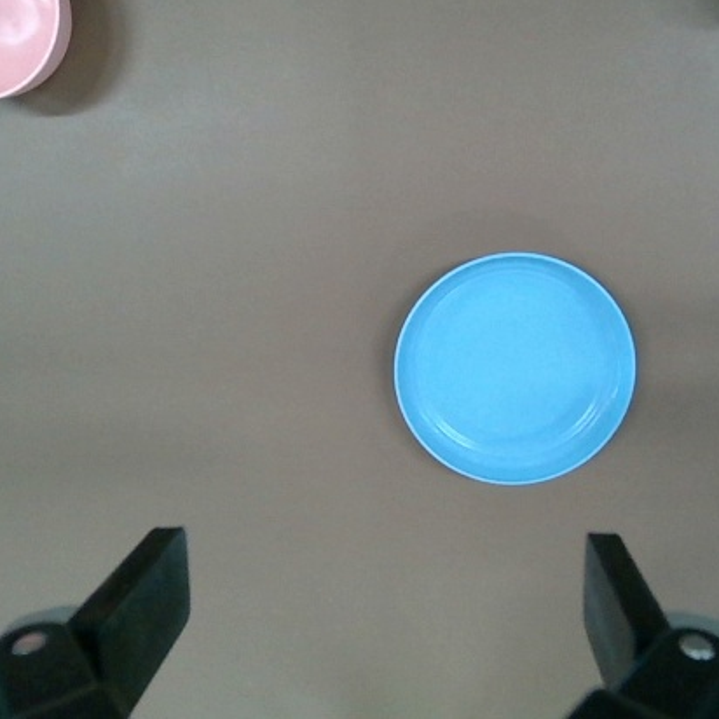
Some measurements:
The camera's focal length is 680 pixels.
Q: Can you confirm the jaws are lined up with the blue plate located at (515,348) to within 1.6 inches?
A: no
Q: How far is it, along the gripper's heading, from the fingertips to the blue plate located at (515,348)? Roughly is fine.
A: 16 inches
